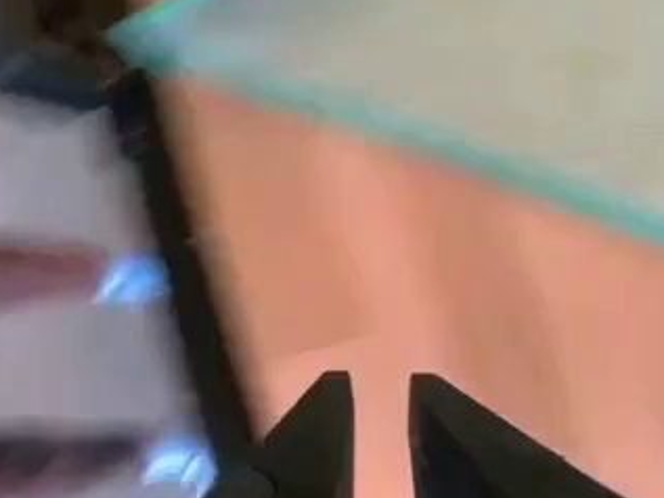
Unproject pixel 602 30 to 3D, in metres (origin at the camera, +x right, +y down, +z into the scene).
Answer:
(0.069, -0.056, 0.178)

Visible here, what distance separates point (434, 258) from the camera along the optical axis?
19.9cm

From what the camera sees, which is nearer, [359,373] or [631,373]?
[631,373]

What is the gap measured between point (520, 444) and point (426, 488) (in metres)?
0.020

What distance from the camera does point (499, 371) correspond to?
18.9 centimetres

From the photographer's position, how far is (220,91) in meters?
0.238

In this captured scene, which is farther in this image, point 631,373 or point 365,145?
point 365,145

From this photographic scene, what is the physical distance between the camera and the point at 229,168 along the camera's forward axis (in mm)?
236

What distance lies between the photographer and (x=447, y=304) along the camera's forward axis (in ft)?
0.646

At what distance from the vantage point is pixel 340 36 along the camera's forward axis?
21.5cm

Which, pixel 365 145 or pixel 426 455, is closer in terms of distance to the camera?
pixel 426 455

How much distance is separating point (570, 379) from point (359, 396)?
0.209 feet

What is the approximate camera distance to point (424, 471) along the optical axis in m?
0.093

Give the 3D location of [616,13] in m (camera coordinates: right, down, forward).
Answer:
(0.073, -0.060, 0.177)

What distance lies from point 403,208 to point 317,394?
0.383 ft

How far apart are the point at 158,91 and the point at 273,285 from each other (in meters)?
0.084

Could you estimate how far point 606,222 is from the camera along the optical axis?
0.580 ft

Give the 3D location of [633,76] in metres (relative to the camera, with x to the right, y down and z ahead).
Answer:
(0.076, -0.043, 0.174)

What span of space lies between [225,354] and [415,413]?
0.480 feet

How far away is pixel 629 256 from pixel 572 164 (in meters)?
0.028

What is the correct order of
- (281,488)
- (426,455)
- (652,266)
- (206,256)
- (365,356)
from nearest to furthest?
(281,488)
(426,455)
(652,266)
(365,356)
(206,256)

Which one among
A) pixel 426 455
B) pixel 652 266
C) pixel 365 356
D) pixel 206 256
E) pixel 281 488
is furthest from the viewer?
pixel 206 256

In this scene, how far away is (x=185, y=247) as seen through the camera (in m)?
0.243
